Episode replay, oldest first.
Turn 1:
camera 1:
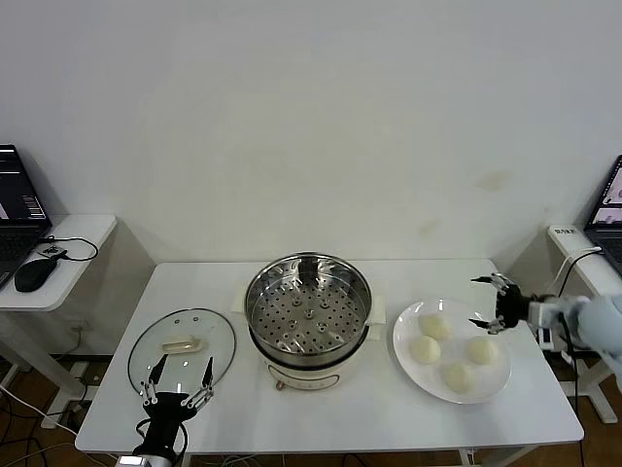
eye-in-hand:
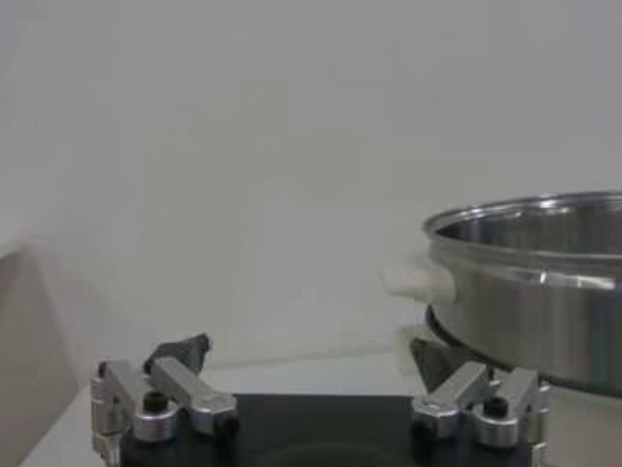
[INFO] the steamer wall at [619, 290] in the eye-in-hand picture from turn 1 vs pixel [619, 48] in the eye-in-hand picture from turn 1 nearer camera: steamer wall at [619, 290] in the eye-in-hand picture from turn 1
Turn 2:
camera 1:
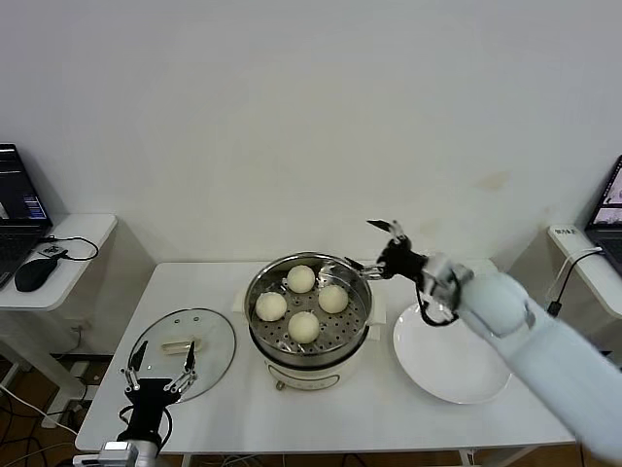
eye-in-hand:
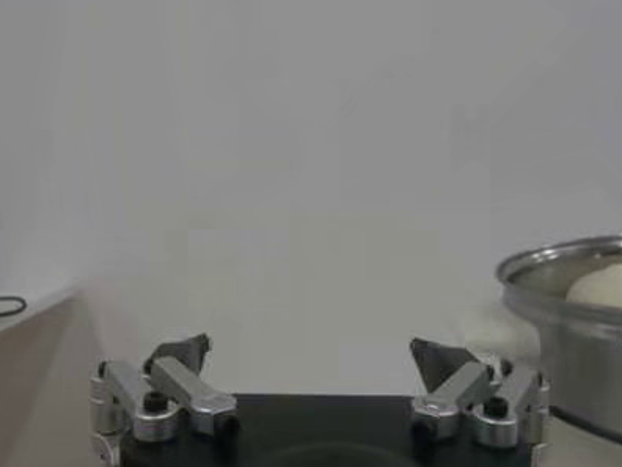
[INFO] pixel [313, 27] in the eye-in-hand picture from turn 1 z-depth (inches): 25.6
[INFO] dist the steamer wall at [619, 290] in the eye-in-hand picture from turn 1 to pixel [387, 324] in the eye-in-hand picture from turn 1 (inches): 18.1
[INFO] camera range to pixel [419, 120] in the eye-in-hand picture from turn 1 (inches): 26.4
